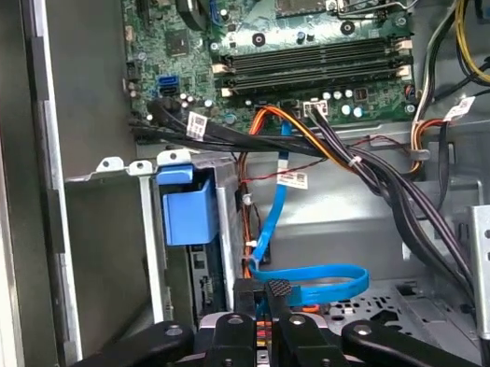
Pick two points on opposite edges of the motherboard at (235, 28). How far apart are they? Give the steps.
Physical size ≈ 24.4 cm
Endpoints: (125, 28), (410, 28)
Apparent size = 410 - 125 = 285 px
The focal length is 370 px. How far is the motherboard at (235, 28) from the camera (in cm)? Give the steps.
Distance from the camera = focal length * physical size / apparent size = 370 * 24.4 / 285 = 31.7 cm
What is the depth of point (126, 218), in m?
0.307
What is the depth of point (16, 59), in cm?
17.8
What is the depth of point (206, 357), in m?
0.091
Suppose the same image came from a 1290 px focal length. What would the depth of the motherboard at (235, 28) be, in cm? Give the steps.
Distance from the camera = focal length * physical size / apparent size = 1290 * 24.4 / 285 = 110.4 cm
